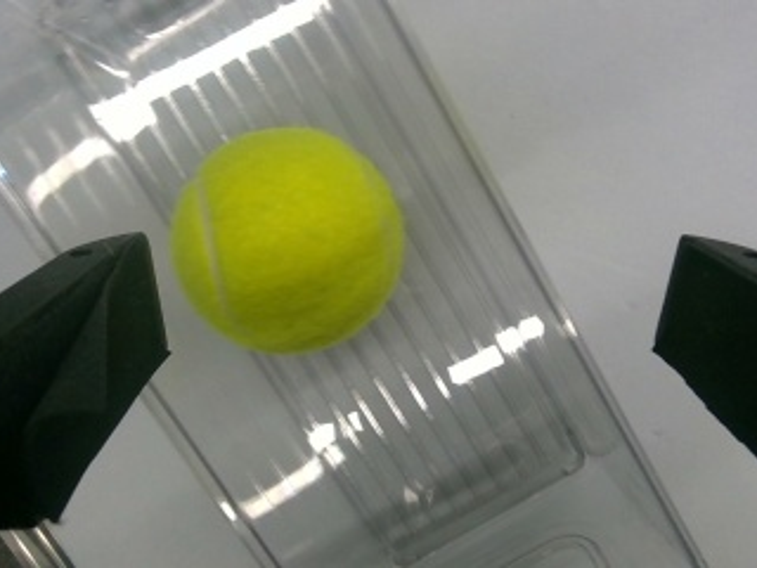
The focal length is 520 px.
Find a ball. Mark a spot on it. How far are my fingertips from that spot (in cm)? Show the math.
Where the fingertips would meet: pixel (410, 262), depth ≈ 10.8 cm
Ball: pixel (289, 240), depth ≈ 11.9 cm
Forward = object depth - fingertip depth = 11.9 - 10.8 = 1.1 cm
Right of the fingertips ≈ -2.8 cm
Down from the fingertips ≈ -0.6 cm
Total distance = sqrt(forward^2 + right^2 + down^2) = sqrt(1.1^2 + (-2.8)^2 + (-0.6)^2) = 3.1 cm
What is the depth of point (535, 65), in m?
0.185
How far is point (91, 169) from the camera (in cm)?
18.5
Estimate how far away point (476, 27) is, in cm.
18.2
